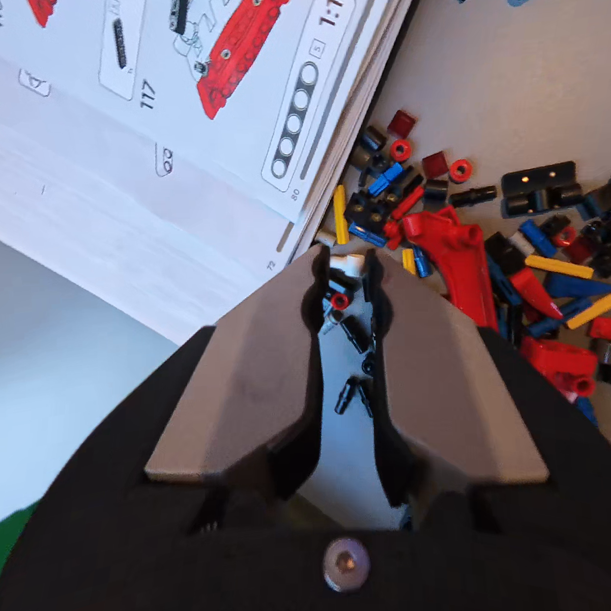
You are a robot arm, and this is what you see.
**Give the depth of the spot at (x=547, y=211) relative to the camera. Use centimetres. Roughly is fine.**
It's 13 cm away.

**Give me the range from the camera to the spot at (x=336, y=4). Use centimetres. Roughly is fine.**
That's 12 cm.

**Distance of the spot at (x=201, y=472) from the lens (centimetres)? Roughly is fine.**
Estimated at 7 cm.

